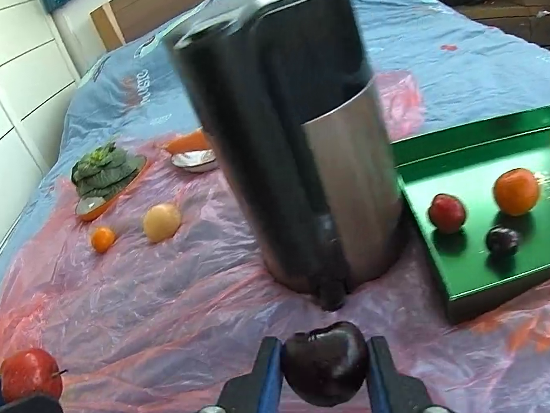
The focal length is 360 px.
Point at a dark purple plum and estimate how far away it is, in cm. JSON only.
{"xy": [326, 362], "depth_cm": 10.6}
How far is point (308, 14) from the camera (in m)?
0.166
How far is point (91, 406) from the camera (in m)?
0.278
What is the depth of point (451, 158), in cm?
38.4
